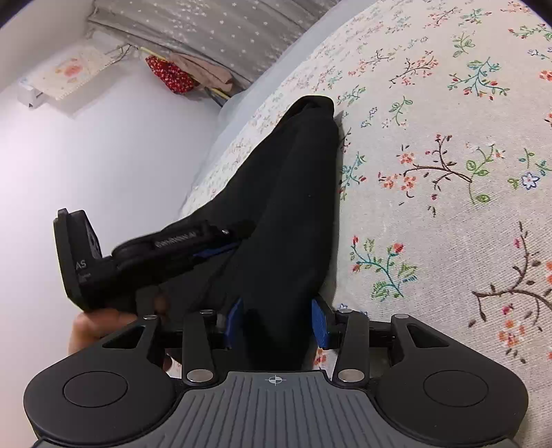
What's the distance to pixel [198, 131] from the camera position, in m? ~1.996 meters.
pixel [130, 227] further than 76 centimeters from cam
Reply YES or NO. YES.
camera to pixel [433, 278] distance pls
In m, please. ~0.101 meters.
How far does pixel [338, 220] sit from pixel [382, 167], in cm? ~4.9 centimeters.
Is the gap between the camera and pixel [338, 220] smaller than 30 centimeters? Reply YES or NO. YES.
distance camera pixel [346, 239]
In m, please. ~0.157 meters.
